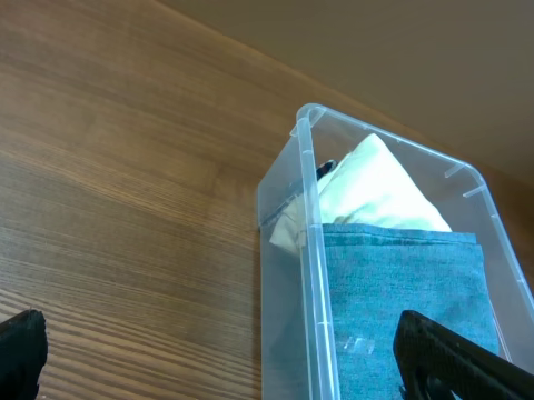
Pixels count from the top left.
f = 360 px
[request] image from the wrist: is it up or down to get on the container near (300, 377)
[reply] Down
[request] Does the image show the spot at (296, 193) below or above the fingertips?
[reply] Above
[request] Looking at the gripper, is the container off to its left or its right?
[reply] Right
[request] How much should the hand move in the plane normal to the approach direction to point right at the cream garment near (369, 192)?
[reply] Right by 14.2 centimetres / down by 7.5 centimetres
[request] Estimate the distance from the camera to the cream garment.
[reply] About 35.1 centimetres
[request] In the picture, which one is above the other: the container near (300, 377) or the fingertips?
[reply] The fingertips
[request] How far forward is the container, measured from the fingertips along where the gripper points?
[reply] About 13.0 centimetres
